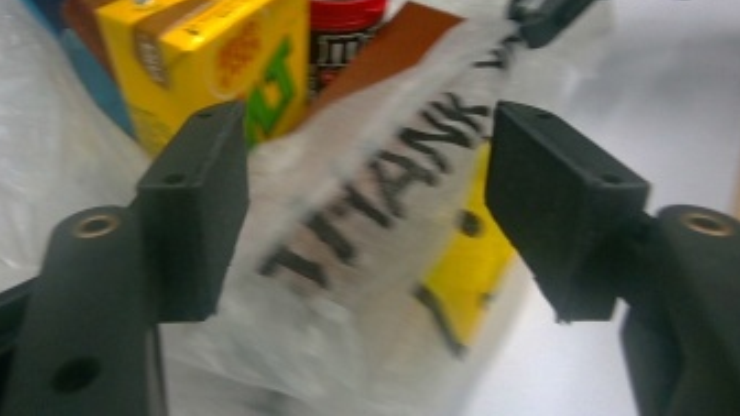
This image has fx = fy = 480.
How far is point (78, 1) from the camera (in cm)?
16.7
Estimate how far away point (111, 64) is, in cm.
17.4
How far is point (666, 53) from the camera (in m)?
0.350
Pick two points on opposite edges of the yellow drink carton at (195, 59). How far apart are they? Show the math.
Physical size ~ 7.2 cm
Opposite edges: (119, 85), (307, 22)
Size in the image = sqrt((307 - 119)**2 + (85 - 22)**2) = 198 px
